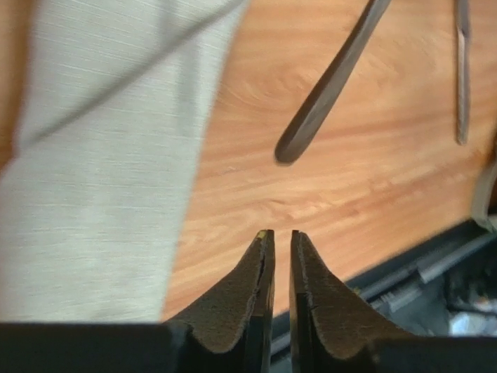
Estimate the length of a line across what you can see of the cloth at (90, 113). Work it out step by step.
Real size ≈ 7.9 cm
Edges: (24, 99), (201, 139)
Size in the image = √((201 − 24)² + (139 − 99)²) = 181 px
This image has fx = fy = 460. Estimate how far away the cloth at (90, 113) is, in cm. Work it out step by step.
Distance from the camera = focal length × real size ÷ size in the image = 460 × 7.9 ÷ 181 = 20.1 cm
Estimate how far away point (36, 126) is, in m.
0.19
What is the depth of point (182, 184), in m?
0.23
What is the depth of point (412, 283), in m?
0.46
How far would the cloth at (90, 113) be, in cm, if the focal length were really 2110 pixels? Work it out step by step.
Distance from the camera = focal length × real size ÷ size in the image = 2110 × 7.9 ÷ 181 = 92.1 cm
